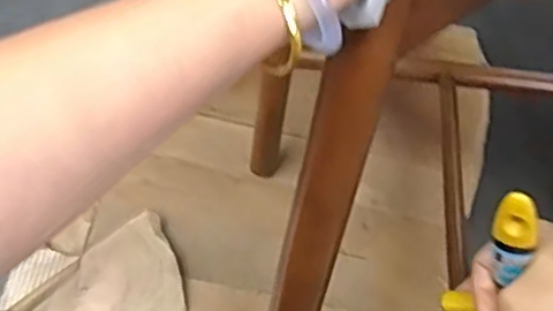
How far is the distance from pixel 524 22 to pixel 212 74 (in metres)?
0.892

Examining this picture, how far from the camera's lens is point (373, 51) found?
1.257 ft

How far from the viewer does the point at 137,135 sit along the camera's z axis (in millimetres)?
298

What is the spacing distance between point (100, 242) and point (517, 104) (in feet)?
2.138

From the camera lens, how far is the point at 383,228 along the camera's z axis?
1008mm

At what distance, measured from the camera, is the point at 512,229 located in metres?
0.413

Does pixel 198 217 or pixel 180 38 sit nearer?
pixel 180 38

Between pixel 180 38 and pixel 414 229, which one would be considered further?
pixel 414 229

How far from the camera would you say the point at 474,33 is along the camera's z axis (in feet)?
3.588

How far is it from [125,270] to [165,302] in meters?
0.074

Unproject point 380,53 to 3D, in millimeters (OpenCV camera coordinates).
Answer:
(58, -57, 385)

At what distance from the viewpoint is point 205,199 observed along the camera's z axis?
1046 mm

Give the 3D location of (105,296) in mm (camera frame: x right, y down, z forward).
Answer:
(-240, 199, 982)

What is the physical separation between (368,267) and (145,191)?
34.8cm

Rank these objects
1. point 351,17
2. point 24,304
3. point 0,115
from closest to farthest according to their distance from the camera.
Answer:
point 0,115 < point 351,17 < point 24,304

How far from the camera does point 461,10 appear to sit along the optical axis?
418 millimetres

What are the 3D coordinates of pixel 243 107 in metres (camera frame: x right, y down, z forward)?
(-0.051, -0.075, 1.088)

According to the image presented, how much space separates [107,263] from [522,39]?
0.717m

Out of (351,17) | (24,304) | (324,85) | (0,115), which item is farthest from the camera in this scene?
(24,304)

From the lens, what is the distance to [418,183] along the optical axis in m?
1.059

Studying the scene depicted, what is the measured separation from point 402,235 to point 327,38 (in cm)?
69.2

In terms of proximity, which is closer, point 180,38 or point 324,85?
point 180,38

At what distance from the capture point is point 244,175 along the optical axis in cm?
105.4
